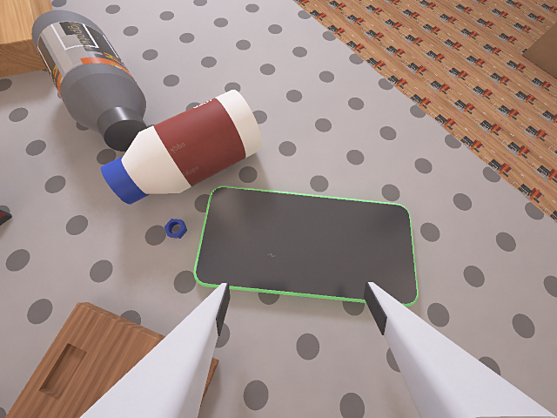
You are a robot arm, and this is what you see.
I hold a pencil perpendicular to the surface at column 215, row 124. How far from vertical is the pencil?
21 deg
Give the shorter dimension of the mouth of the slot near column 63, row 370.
1.3 cm
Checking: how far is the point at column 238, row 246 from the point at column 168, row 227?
5.4 cm
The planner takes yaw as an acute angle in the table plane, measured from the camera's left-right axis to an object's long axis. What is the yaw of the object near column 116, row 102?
55 deg
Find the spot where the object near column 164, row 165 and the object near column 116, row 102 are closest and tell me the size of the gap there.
0.8 cm
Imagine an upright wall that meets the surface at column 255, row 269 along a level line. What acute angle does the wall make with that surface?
90 deg
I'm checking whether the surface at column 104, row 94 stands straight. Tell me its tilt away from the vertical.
57 deg
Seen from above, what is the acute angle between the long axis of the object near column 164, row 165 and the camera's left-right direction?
33 deg
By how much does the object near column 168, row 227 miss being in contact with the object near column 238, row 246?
1.3 cm
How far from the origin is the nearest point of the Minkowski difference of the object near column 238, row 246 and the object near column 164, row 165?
0.9 cm
